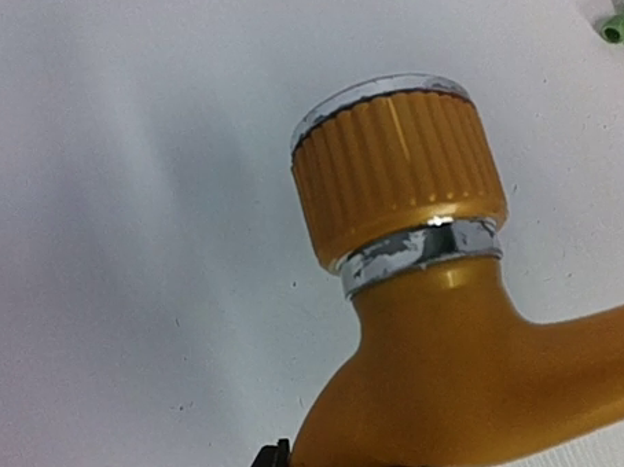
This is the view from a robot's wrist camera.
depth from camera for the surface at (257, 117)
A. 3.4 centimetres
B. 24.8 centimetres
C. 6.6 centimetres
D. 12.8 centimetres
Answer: B.
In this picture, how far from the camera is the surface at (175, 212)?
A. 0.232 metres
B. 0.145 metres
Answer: A.
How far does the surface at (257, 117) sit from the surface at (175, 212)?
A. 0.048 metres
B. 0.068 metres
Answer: B.
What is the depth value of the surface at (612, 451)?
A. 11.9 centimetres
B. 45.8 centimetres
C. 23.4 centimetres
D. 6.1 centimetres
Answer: C.
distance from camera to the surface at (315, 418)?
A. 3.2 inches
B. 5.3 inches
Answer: A.
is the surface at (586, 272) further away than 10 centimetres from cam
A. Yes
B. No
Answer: A.
